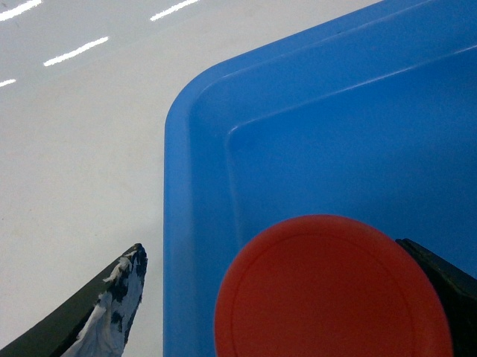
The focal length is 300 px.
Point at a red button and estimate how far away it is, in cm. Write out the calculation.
Pixel: (332, 291)
Endpoints: (221, 286), (431, 286)
Size in pixels = 431 − 221 = 210 px
Actual size ≈ 4.5 cm
Distance = focal length × actual size ÷ size in pixels = 300 × 4.5 ÷ 210 = 6.4 cm
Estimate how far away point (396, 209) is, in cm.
13.0
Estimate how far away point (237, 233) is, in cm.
14.5
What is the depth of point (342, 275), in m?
0.06
